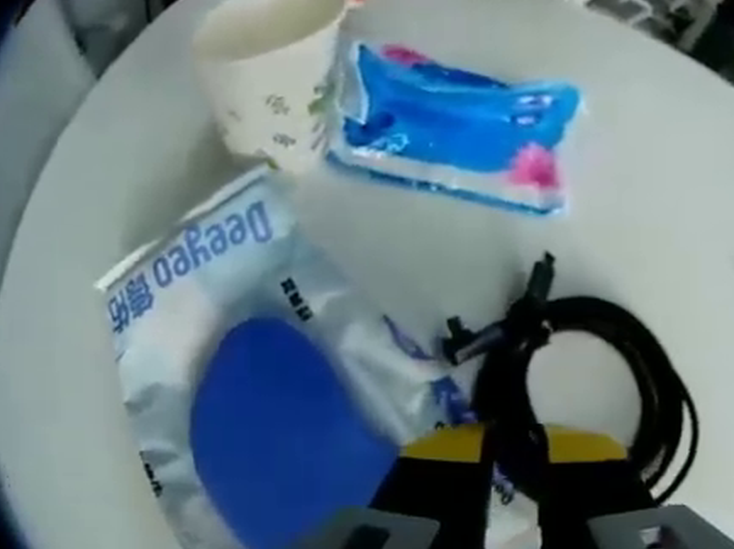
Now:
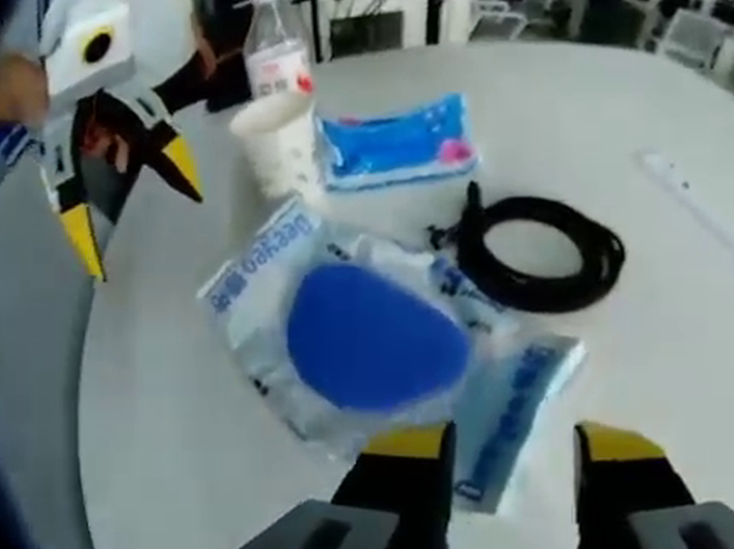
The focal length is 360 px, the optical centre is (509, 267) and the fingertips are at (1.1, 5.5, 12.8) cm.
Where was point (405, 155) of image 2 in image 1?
[464, 146]
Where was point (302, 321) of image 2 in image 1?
[214, 399]
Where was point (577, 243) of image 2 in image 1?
[642, 393]
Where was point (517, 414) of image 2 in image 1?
out of view
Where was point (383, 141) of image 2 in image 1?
[441, 110]
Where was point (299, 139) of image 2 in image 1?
[289, 82]
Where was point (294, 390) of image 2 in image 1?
[192, 504]
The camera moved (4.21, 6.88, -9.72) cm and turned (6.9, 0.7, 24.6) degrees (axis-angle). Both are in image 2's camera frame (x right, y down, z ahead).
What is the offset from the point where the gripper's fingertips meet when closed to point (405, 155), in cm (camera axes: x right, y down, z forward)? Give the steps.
Match in image 1: (464, 146)
Lens distortion: too large to triangulate
Depth ≈ 28.8 cm
Right of the camera ≈ -8.9 cm
Down from the camera ≈ -9.6 cm
Offset = (right, down, depth) - fingertips = (-8.9, -9.6, 28.8) - (1.1, 5.5, 12.8) = (-10.0, -15.1, 16.0) cm
If I closed now, would that point be between the fingertips? no
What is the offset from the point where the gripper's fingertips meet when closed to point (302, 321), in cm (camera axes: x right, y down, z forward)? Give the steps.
Match in image 1: (214, 399)
Lens distortion: too large to triangulate
Depth ≈ 17.2 cm
Right of the camera ≈ -11.3 cm
Down from the camera ≈ 3.0 cm
Offset = (right, down, depth) - fingertips = (-11.3, 3.0, 17.2) - (1.1, 5.5, 12.8) = (-12.4, -2.5, 4.4) cm
If I closed now, would that point be between the fingertips? no
